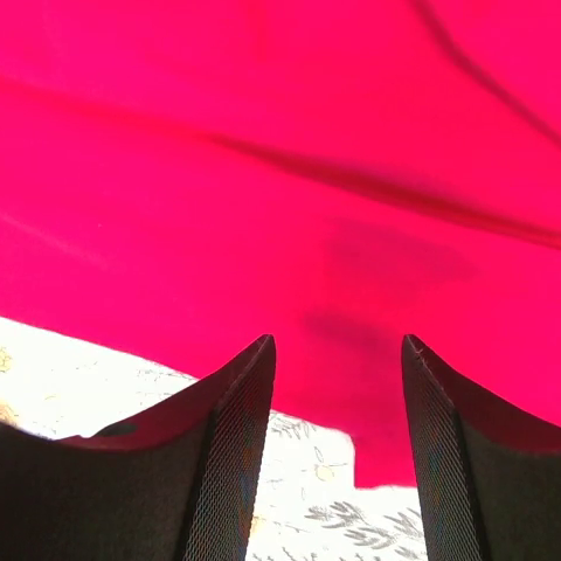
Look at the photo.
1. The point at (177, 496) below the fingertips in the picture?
Yes.
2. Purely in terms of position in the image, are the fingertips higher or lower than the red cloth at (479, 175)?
Lower.
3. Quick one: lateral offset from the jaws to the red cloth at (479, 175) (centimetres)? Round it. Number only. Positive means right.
5
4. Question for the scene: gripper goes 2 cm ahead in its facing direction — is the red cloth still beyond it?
Yes.
